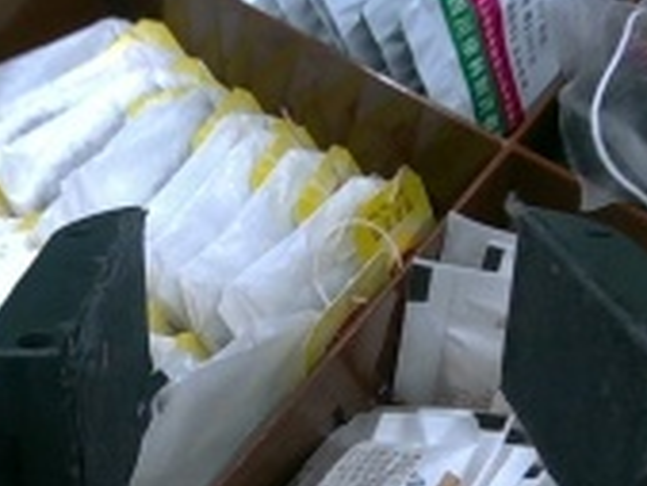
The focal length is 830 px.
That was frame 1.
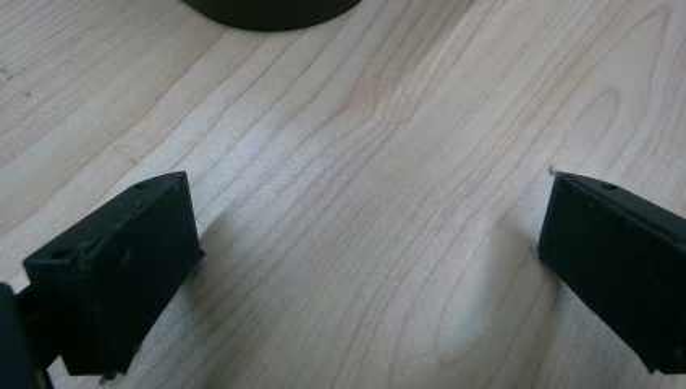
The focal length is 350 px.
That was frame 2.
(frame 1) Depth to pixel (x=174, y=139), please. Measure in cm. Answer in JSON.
{"answer_cm": 19.5}

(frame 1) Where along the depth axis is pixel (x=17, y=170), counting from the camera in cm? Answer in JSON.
{"answer_cm": 19.6}

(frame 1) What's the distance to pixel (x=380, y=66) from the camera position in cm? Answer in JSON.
{"answer_cm": 18.3}

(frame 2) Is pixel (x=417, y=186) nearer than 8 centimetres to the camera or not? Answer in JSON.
{"answer": false}

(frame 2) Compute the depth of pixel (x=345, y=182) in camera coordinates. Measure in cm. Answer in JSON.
{"answer_cm": 10.3}

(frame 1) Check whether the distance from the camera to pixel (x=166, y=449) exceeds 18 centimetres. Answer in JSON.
{"answer": false}

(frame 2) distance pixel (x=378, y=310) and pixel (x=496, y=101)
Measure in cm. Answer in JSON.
{"answer_cm": 7.7}

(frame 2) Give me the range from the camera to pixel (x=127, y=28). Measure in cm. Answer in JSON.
{"answer_cm": 12.5}

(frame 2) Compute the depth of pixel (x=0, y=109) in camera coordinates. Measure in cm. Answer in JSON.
{"answer_cm": 11.2}

